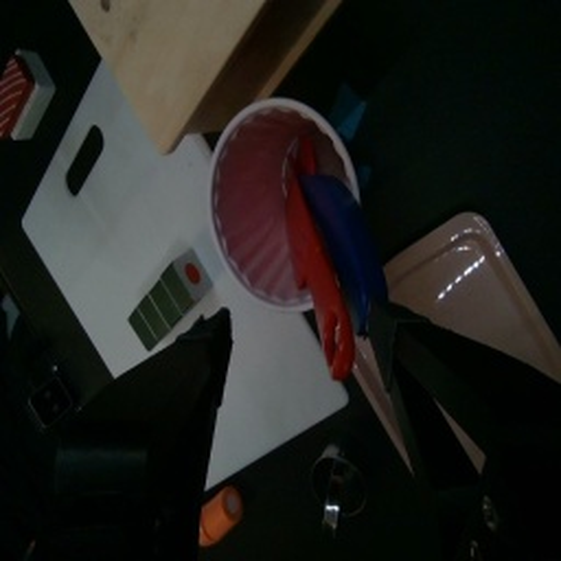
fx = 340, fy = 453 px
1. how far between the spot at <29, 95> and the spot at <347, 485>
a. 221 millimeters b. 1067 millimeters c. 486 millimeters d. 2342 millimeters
c. 486 millimeters
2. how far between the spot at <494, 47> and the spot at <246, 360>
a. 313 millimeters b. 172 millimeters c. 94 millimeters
a. 313 millimeters
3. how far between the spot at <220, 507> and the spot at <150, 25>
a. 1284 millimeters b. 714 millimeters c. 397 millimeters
c. 397 millimeters
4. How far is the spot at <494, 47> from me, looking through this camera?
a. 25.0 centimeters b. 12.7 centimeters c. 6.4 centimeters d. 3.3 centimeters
a. 25.0 centimeters
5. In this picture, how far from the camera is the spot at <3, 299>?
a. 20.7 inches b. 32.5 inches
a. 20.7 inches
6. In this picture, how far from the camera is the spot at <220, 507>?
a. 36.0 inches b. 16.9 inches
b. 16.9 inches
